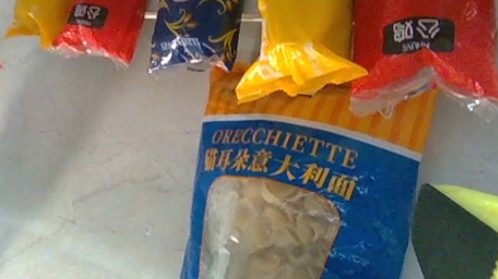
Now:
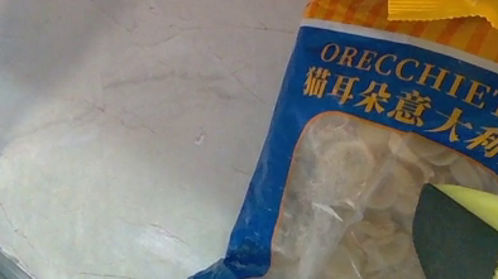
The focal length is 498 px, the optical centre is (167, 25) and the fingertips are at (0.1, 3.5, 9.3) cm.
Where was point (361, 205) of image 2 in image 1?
[248, 243]
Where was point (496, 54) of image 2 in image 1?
[309, 115]
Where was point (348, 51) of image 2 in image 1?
[227, 132]
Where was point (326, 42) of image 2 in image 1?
[215, 130]
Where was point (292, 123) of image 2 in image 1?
[201, 195]
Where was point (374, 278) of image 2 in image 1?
out of view
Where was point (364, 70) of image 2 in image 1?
[235, 142]
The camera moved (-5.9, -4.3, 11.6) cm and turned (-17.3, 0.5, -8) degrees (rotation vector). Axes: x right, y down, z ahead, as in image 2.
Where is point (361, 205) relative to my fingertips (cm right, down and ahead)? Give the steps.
In image 1: (248, 243)
Lens distortion: small
Corrected for the turn = (248, 243) rotated by (17.3, -0.5, 8) degrees = (219, 88)
Shift in x = 219 - 361 = -142 px
Pixels from centre = 219 - 167 = 52 px
Depth = (focal length * move right - pixels from centre * move ahead) / shift = (498 * (-5.9) - 52 * 11.6) / (-142) = (-2938.2 - 603.2) / (-142) = -3541.4 / (-142) = 24.9 cm
Right of the camera = (x - centre x) * depth / focal length = (361 - 167) * 24.9 / 498 = 9.7 cm
Down from the camera = (y - centre y) * depth / focal length = (205 - 25) * 24.9 / 498 = 9.0 cm
Offset = (right, down, depth) - fingertips = (9.7, 9.0, 24.9) - (0.1, 3.5, 9.3) = (9.6, 5.5, 15.6) cm
If I closed now, would that point be between the fingertips? no
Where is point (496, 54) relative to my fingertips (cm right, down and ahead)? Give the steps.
In image 1: (309, 115)
Lens distortion: small
Corrected for the turn = (309, 115) rotated by (17.3, -0.5, 8) degrees = (299, -18)
Shift in x = 299 - 496 = -197 px
Pixels from centre = 299 - 167 = 132 px
Depth = (focal length * move right - pixels from centre * move ahead) / shift = (498 * (-5.9) - 132 * 11.6) / (-197) = (-2938.2 - 1531.2) / (-197) = -4469.4 / (-197) = 22.7 cm
Right of the camera ≈ 15.2 cm
Down from the camera ≈ 1.3 cm
Offset = (right, down, depth) - fingertips = (15.2, 1.3, 22.7) - (0.1, 3.5, 9.3) = (15.1, -2.2, 13.4) cm
If I closed now, would that point be between the fingertips? no
